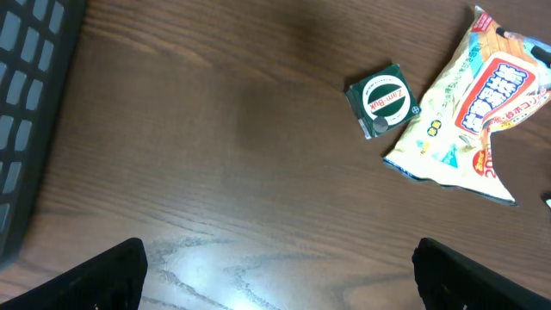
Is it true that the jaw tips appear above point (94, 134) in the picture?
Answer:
No.
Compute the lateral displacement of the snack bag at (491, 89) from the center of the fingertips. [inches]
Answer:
Roughly 8.6 in right for the snack bag at (491, 89).
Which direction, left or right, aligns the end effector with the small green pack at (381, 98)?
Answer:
Should be right.
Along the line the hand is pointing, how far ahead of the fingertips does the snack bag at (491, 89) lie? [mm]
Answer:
Close to 214 mm.
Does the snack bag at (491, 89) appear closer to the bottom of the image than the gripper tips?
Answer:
No.
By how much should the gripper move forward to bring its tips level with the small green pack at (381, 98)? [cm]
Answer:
Around 23.2 cm forward.
